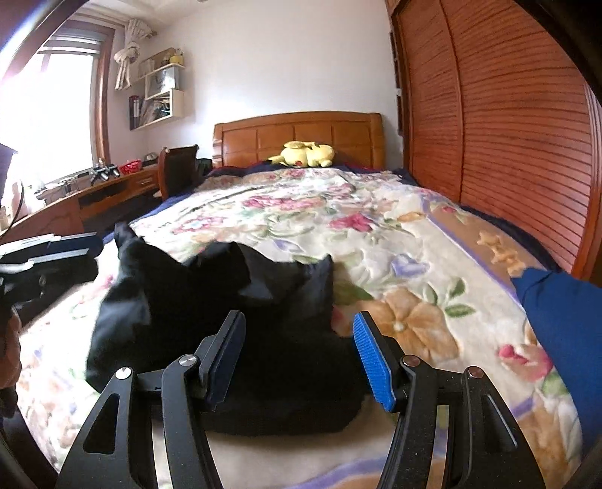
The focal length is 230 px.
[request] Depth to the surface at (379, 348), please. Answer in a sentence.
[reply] From the viewpoint of this photo, the surface at (379, 348) is 8.6 cm away.
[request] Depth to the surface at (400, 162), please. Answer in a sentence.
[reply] From the viewpoint of this photo, the surface at (400, 162) is 175.6 cm away.
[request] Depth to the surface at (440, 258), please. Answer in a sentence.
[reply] From the viewpoint of this photo, the surface at (440, 258) is 43.7 cm away.
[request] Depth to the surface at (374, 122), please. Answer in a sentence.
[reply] From the viewpoint of this photo, the surface at (374, 122) is 161.4 cm away.
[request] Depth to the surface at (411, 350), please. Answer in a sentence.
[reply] From the viewpoint of this photo, the surface at (411, 350) is 25.0 cm away.
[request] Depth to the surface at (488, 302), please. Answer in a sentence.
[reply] From the viewpoint of this photo, the surface at (488, 302) is 28.8 cm away.
